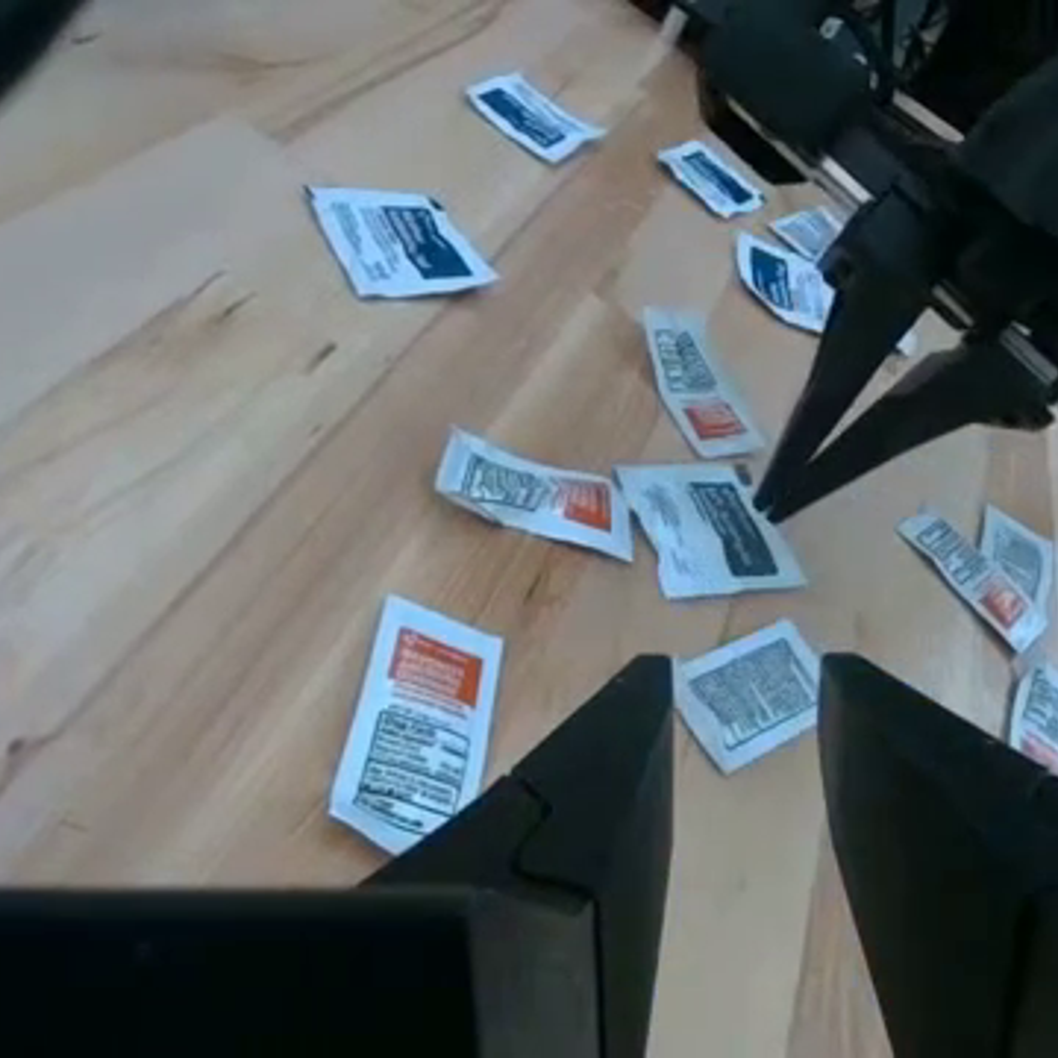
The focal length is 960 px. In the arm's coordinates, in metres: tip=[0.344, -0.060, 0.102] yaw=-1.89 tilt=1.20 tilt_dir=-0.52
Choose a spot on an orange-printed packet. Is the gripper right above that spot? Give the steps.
Orange-printed packet: pixel (407, 780)
Going straight down, the gripper lands at: (453, 1019)
Offset right in the image ≈ -0.019 m
Offset up in the image ≈ 0.044 m
Image right, in the arm's axes = (cos(yaw), sin(yaw)) = (cos(-1.89), sin(-1.89)) = (-0.314, -0.949)
Image up, in the arm's axes = (-sin(yaw), cos(yaw)) = (0.949, -0.314)
Move = offset right · image right + offset up · image up = -0.019 · (-0.314, -0.949) + 0.044 · (0.949, -0.314) = (0.048, 0.004) m
Goal = tip + move = (0.344, -0.060) + (0.048, 0.004) = (0.392, -0.056) m
Length of the move = √(0.048² + 0.004²) = 0.048 m
Lined up (within 0.02 m)? 0.048 ≥ 0.02, so no
